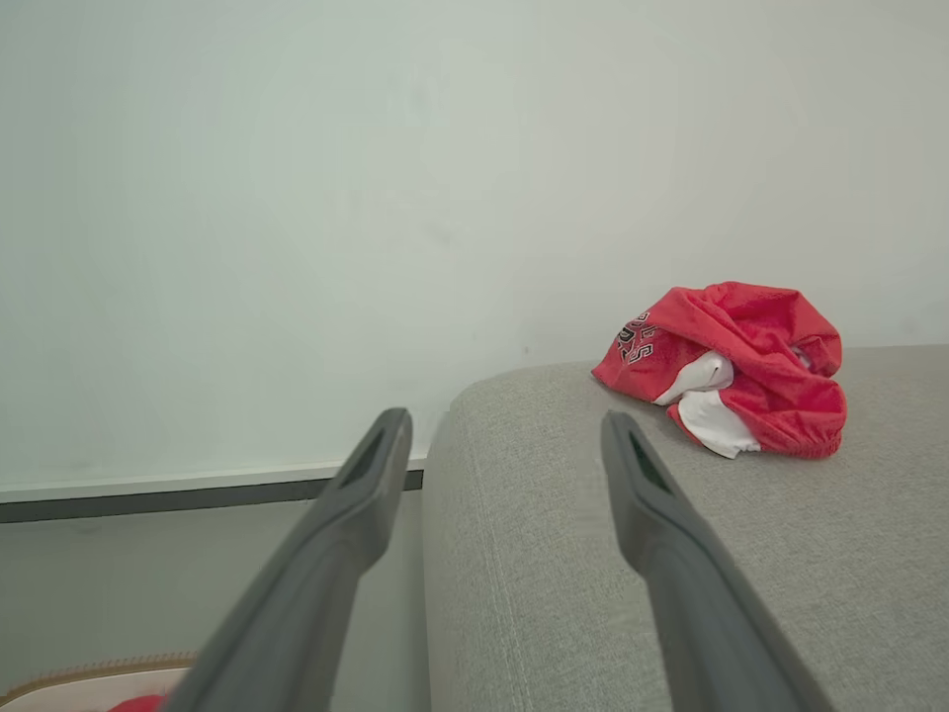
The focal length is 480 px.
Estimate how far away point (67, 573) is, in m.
0.67
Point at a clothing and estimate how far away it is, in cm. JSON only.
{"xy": [731, 352], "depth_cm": 34.1}
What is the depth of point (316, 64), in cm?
54.7
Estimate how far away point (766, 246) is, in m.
0.77
